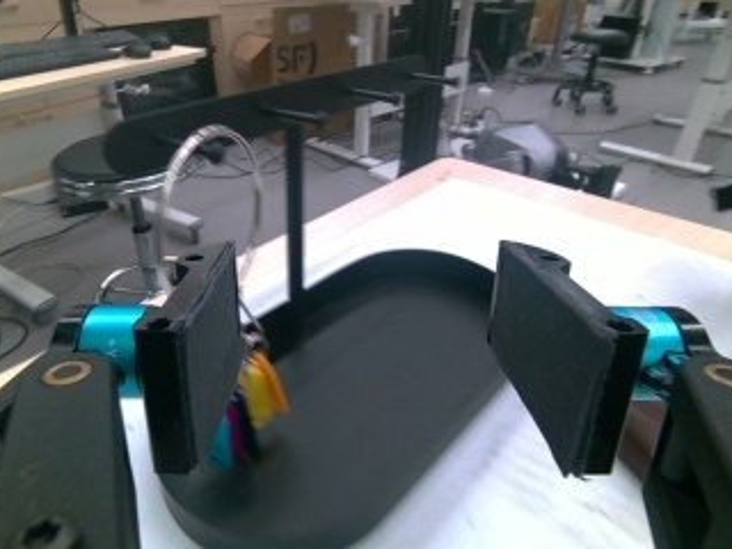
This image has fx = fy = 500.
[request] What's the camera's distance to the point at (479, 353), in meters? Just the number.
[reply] 0.379
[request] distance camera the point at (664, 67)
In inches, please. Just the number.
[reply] 163.0
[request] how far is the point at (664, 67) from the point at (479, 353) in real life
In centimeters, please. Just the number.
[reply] 471.6
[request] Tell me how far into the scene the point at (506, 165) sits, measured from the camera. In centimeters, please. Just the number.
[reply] 191.4
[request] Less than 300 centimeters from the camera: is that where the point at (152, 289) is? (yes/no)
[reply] yes
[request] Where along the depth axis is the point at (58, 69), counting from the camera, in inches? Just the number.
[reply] 48.5
